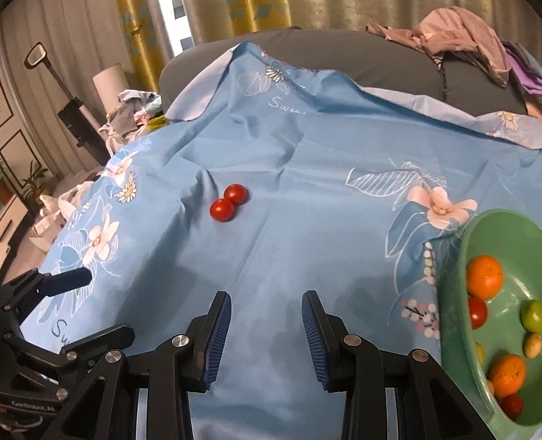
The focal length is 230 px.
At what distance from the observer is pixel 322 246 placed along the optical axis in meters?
0.238

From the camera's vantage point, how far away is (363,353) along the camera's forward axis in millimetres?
66

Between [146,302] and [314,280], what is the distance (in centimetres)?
17.1

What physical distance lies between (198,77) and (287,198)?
0.439 metres

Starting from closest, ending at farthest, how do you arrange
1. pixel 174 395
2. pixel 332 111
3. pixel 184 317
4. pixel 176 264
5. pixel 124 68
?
pixel 174 395
pixel 184 317
pixel 176 264
pixel 332 111
pixel 124 68

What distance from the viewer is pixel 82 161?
136.8cm

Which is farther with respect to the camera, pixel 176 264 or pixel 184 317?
pixel 176 264

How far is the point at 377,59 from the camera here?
15.35 inches

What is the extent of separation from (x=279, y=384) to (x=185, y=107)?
637mm

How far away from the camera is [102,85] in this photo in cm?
73.6

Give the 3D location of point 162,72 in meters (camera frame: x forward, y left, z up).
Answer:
(0.539, 0.321, 0.450)

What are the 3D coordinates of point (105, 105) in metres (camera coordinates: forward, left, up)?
(0.822, 0.800, 0.581)

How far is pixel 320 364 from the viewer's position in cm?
7.2

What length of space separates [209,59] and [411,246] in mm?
611

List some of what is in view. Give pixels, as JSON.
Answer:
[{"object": "bowl", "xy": [526, 242]}]

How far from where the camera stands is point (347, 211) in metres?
0.261

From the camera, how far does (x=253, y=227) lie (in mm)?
271

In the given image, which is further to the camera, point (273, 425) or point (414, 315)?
point (414, 315)
